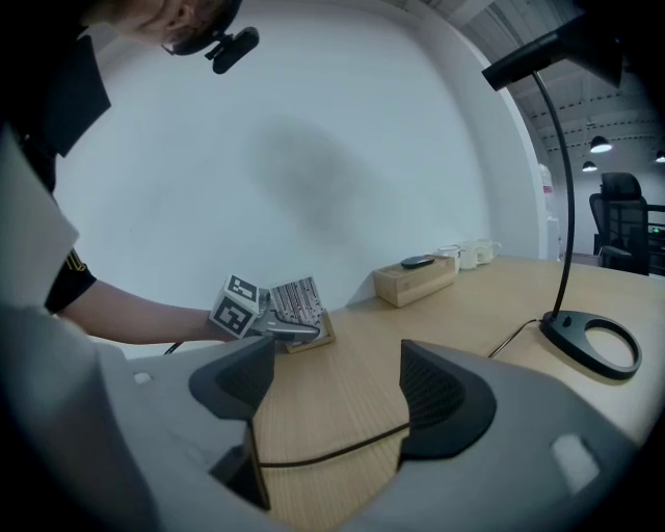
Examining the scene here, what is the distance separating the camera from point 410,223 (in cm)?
47.3

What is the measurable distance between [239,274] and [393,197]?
487 millimetres

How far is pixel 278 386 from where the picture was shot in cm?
19.7

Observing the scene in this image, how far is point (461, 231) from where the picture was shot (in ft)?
1.80

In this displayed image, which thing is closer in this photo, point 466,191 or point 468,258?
point 468,258

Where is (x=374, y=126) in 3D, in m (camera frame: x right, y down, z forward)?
(0.128, -0.455, 0.408)

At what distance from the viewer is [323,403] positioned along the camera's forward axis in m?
0.16

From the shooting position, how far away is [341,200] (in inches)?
16.05

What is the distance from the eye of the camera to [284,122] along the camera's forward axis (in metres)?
0.34

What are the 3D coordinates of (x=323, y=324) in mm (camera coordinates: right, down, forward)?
(-21, 110, 279)

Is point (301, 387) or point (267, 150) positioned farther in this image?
point (267, 150)

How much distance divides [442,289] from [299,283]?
0.38 meters

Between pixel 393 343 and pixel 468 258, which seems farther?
pixel 468 258

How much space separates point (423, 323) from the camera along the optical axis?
11.01 inches

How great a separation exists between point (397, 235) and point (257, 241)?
399mm

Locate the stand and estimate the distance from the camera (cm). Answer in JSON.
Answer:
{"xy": [295, 304], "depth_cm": 26.3}

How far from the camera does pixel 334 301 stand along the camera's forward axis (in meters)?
0.43

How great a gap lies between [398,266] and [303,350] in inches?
13.07
